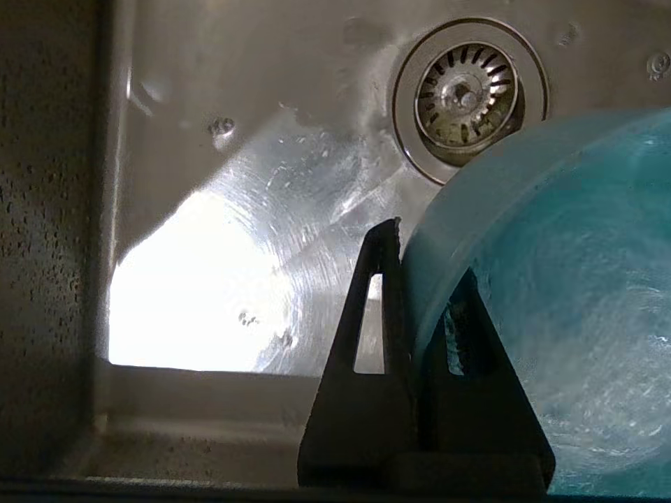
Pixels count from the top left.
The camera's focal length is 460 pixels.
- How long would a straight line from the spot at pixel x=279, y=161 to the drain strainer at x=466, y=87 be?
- 146mm
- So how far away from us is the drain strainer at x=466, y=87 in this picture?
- 326mm
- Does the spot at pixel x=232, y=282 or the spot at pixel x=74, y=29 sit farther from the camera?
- the spot at pixel x=232, y=282
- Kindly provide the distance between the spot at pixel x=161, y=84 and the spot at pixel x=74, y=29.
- 56mm
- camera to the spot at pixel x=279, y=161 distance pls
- 320mm
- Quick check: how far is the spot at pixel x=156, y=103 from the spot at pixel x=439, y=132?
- 195mm
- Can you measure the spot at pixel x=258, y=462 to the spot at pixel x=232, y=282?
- 135mm
